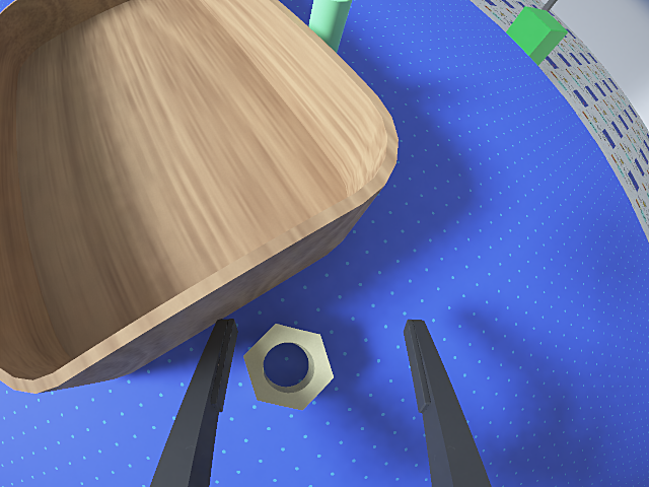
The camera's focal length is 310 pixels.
### depth check: the bin at (165, 174) vs the nut at (295, 392), which is farther
The bin, by depth.

### Is the spot at (611, 290) less than 4 inches out from the lens? Reply YES or NO.
NO

### What's the z-distance of the spot at (335, 200) from the camera? (Unit: inches)
Close to 6.2 inches.

### closer to camera: the spot at (442, 76) or the spot at (6, 224)?
The spot at (6, 224) is closest.

